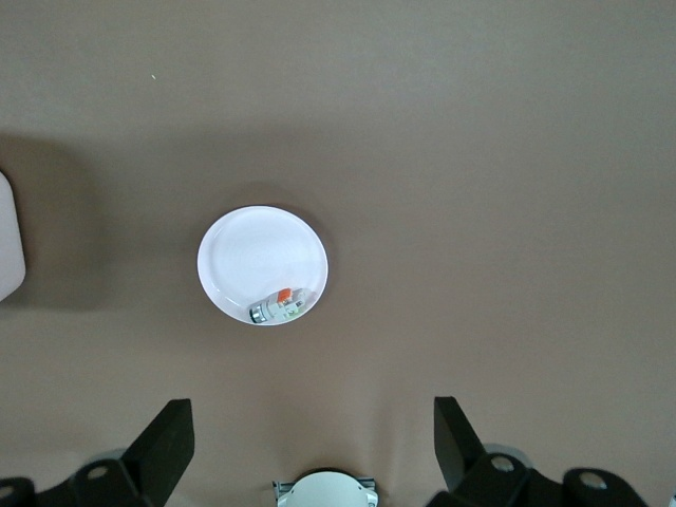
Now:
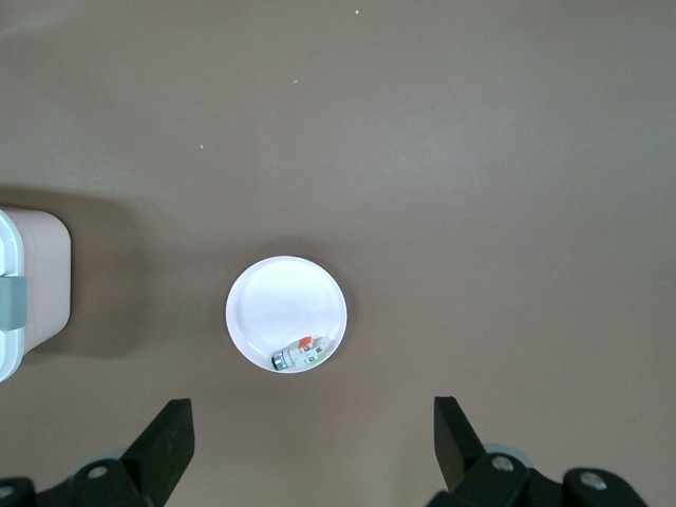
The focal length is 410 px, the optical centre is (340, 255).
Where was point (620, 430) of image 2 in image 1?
[596, 371]
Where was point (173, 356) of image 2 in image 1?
[146, 309]
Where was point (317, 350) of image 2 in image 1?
[297, 304]
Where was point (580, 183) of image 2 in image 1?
[590, 121]
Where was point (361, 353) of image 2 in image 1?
[344, 304]
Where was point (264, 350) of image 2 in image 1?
[241, 302]
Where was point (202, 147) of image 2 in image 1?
[153, 76]
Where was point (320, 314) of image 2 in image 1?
[299, 265]
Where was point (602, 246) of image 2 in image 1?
[605, 193]
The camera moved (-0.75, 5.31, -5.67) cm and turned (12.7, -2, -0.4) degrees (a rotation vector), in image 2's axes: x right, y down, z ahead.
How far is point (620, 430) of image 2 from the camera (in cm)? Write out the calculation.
In image 1: (596, 371)
Lens distortion: small
Corrected for the turn = (596, 371) rotated by (-12.7, 2, 0.4) degrees = (641, 484)
Shift in y = 484 - 430 = 54 px
Pixels from centre = 484 - 255 = 229 px
Depth = (focal length · move down - pixels from centre · move ahead) / shift = (410 · 5.31 - 229 · (-5.67)) / 54 = (2177.1 - (-1298.43)) / 54 = 3475.53 / 54 = 64.4 cm
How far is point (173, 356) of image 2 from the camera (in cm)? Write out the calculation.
In image 1: (146, 309)
Lens distortion: small
Corrected for the turn = (146, 309) rotated by (-12.7, 2, 0.4) degrees = (152, 403)
Shift in y = 403 - 356 = 47 px
Pixels from centre = 403 - 255 = 148 px
Depth = (focal length · move down - pixels from centre · move ahead) / shift = (410 · 5.31 - 148 · (-5.67)) / 47 = (2177.1 - (-839.16)) / 47 = 3016.26 / 47 = 64.2 cm
